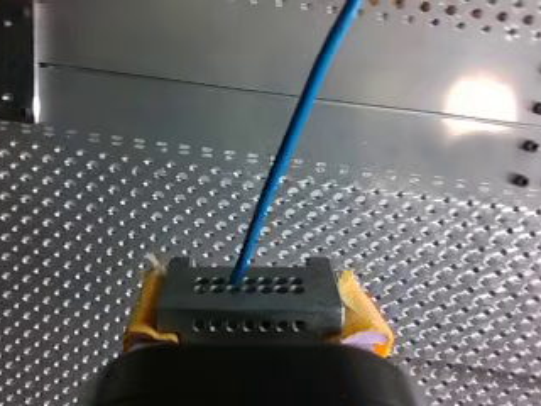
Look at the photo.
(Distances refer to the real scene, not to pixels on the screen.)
Prompt: Tell me how far it is between pixel column 103, row 158 and pixel column 538, row 141.
Response: 0.369 m

Prompt: does pixel column 477, row 215 exceed 0.3 m in distance from the camera
Response: yep

Prompt: Depth reading at pixel column 524, row 190?
Response: 0.450 m

